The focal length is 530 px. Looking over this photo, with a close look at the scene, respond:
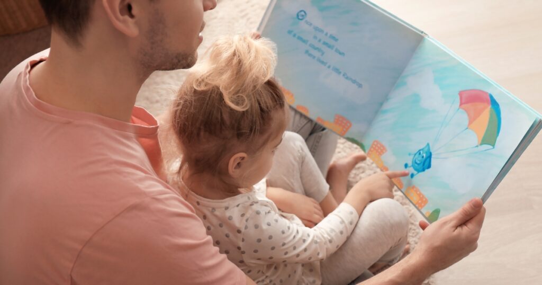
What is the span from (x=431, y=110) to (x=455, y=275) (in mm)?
485

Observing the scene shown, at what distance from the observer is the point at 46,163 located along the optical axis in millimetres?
663

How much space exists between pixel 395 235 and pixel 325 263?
152 millimetres

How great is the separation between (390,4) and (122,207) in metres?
1.68

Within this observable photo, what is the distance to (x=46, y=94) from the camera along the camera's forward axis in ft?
2.34

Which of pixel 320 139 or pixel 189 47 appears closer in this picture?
pixel 189 47

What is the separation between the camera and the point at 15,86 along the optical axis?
761 millimetres

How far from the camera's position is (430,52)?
1035 millimetres

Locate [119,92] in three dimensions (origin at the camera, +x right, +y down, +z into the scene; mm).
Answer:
(-211, -69, 741)

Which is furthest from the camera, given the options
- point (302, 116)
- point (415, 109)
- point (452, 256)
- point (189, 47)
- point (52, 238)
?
point (302, 116)

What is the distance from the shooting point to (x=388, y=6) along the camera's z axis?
2.07 m

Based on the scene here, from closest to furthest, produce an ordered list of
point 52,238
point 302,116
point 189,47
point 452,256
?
point 52,238
point 189,47
point 452,256
point 302,116

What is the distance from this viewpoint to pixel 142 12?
0.69 metres

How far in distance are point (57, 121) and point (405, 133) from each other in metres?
0.69

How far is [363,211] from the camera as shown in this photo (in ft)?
3.55

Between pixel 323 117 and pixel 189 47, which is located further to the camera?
pixel 323 117

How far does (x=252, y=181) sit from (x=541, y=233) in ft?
2.85

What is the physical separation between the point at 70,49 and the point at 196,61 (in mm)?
193

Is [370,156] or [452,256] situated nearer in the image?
[452,256]

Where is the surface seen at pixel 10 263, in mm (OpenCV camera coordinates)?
(-332, 154, 679)

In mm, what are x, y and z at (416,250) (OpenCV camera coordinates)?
(253, 188, 930)

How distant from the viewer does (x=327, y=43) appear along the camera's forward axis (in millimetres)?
1151

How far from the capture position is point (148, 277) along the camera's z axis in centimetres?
67
